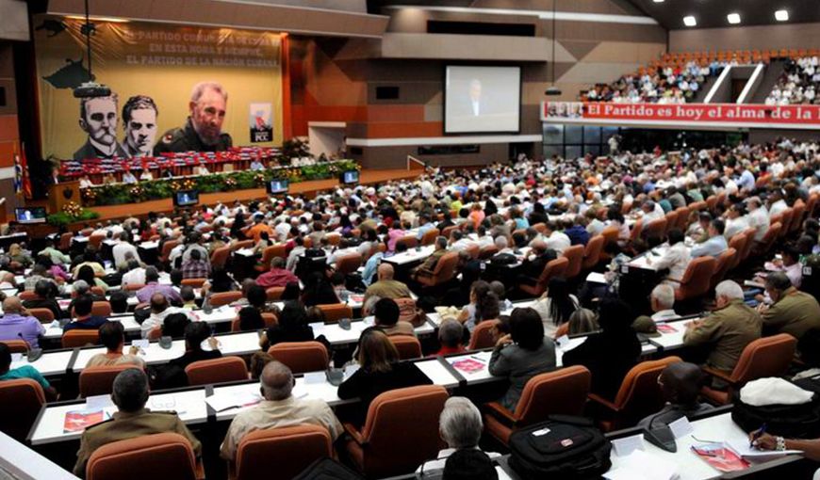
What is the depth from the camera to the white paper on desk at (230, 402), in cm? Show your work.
Edge pixels: (208, 405), (261, 398)
Real size across the view ≈ 35.4 cm
Size in pixels = √((261 − 208)² + (405 − 398)²) = 53 px
Focal length ≈ 770 px
Distance from the camera = focal length × real size ÷ size in pixels = 770 × 35.4 ÷ 53 = 514.3 cm
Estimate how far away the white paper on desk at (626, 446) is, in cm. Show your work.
Edge pixels: (612, 450), (643, 443)
Real size across the view ≈ 17.0 cm
Size in pixels = √((643 − 612)² + (450 − 443)²) = 32 px
Distance from the camera = focal length × real size ÷ size in pixels = 770 × 17.0 ÷ 32 = 409.1 cm
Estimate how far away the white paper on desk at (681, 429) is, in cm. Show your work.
Edge pixels: (672, 432), (691, 423)
Real size across the view ≈ 12.2 cm
Size in pixels = √((691 − 672)² + (432 − 423)²) = 21 px
Distance from the camera = focal length × real size ÷ size in pixels = 770 × 12.2 ÷ 21 = 447.3 cm
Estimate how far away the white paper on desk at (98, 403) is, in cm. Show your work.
Edge pixels: (85, 404), (112, 401)
Real size across the view ≈ 17.2 cm
Size in pixels = √((112 − 85)² + (404 − 401)²) = 27 px
Distance from the camera = focal length × real size ÷ size in pixels = 770 × 17.2 ÷ 27 = 490.5 cm
